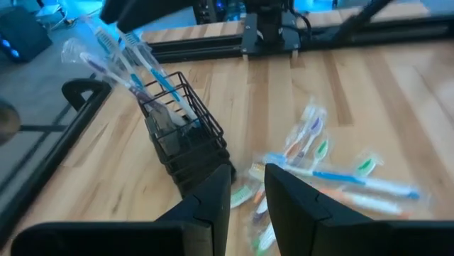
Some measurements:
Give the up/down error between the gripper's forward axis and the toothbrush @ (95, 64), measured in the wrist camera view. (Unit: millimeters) up by 38 millimeters
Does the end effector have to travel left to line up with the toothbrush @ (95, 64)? yes
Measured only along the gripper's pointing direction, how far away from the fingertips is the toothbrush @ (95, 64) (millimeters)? 166 millimeters
